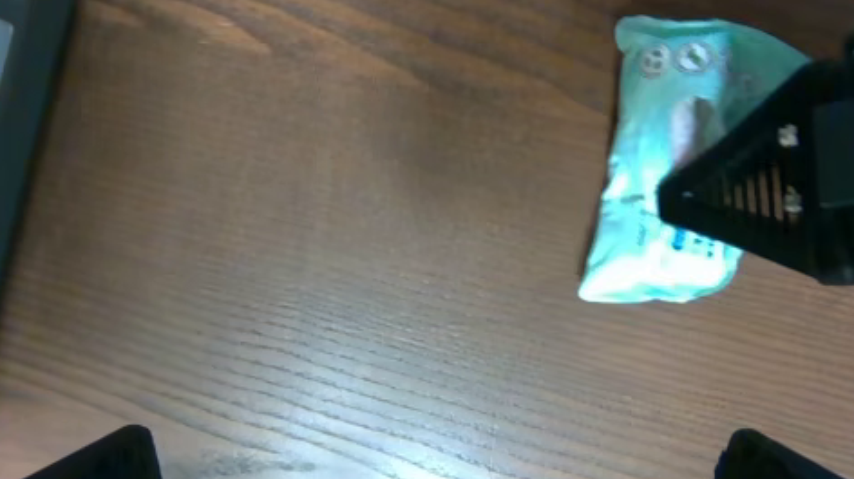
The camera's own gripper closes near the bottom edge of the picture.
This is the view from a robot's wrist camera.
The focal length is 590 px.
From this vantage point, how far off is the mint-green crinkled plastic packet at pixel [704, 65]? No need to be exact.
0.23 m
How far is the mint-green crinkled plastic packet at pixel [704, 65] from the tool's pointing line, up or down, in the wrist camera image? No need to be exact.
up by 0.04 m
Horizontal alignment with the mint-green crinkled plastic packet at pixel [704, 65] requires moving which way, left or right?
right
